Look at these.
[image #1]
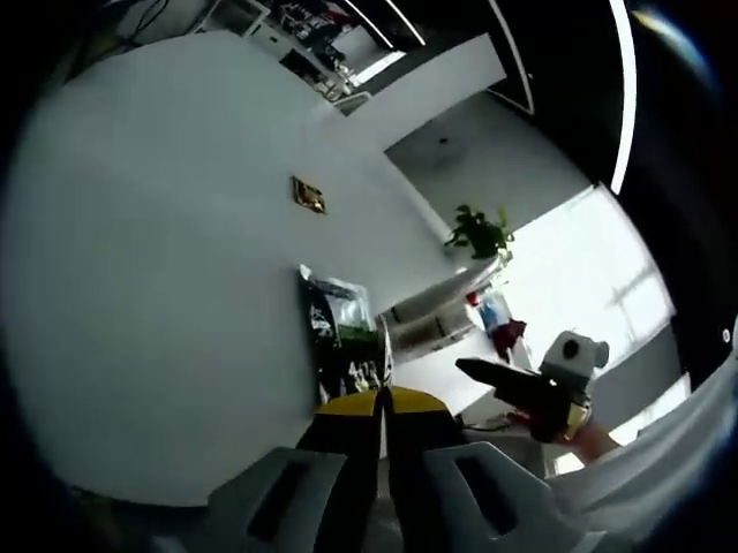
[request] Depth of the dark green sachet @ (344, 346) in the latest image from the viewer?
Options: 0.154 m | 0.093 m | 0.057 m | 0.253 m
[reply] 0.253 m
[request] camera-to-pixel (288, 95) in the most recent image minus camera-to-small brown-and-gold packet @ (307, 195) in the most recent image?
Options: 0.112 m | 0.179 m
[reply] 0.179 m
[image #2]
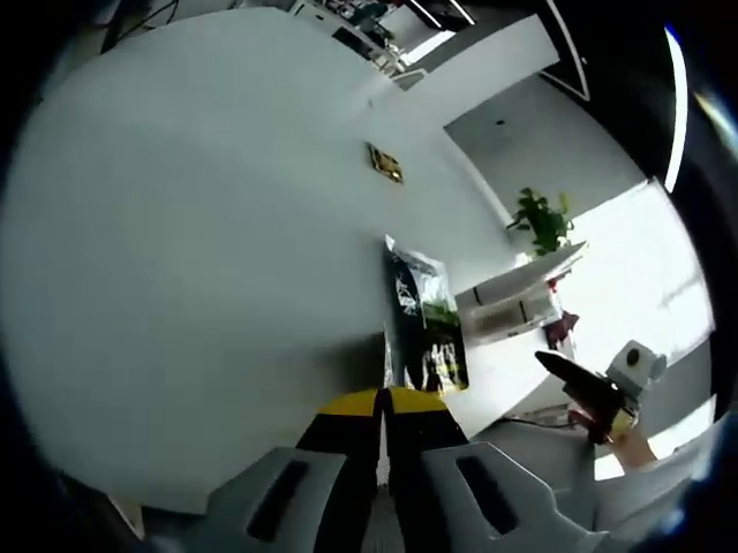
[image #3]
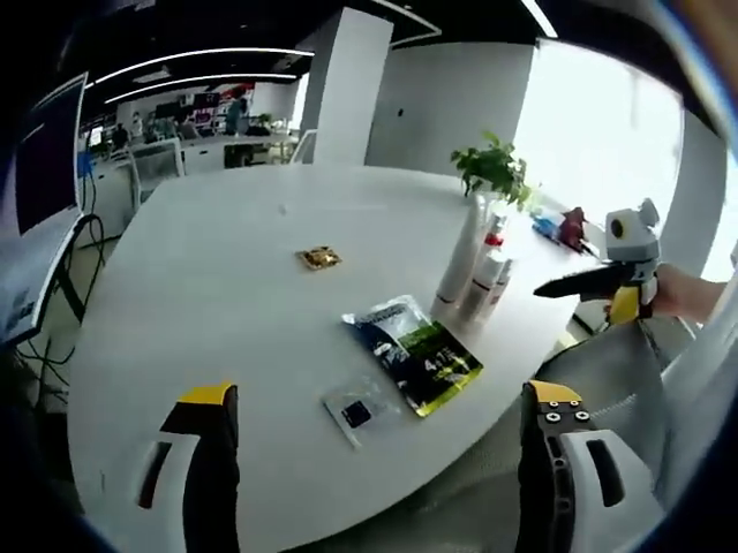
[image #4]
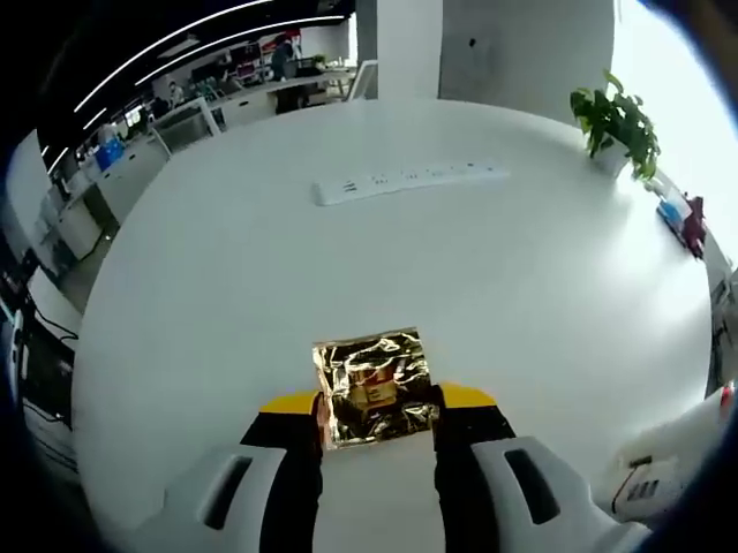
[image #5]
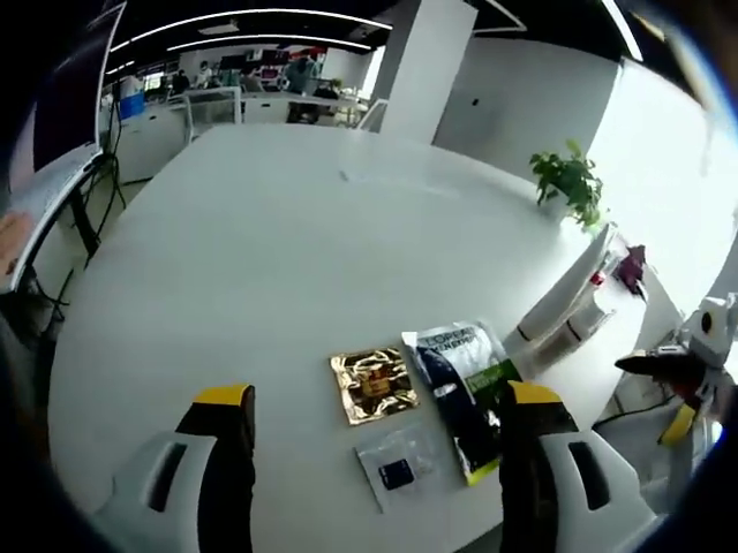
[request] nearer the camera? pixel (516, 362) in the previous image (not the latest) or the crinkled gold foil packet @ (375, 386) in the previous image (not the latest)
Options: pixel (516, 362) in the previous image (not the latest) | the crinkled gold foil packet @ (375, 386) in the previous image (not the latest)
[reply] the crinkled gold foil packet @ (375, 386) in the previous image (not the latest)
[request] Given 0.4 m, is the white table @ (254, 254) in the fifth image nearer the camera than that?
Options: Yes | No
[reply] Yes
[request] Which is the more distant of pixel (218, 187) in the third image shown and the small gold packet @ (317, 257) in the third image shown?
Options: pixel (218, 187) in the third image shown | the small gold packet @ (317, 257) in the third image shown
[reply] pixel (218, 187) in the third image shown
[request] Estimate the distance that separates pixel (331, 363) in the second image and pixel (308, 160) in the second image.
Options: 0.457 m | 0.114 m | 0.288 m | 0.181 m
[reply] 0.181 m
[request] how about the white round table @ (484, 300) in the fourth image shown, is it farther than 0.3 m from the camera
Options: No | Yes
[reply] No
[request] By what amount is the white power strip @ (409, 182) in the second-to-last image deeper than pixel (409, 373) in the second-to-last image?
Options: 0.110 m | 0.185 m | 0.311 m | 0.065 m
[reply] 0.185 m
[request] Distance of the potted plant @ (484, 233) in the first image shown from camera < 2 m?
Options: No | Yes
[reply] Yes
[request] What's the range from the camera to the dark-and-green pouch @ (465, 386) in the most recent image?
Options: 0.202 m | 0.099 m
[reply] 0.202 m
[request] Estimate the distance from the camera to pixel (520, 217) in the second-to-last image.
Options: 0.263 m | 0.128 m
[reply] 0.263 m
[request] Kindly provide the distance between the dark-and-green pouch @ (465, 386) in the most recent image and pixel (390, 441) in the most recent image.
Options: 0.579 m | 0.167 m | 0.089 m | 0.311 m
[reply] 0.089 m
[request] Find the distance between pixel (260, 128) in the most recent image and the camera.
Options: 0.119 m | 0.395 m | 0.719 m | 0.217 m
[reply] 0.719 m
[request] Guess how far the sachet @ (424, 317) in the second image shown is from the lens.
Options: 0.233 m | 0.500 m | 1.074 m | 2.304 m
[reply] 0.233 m
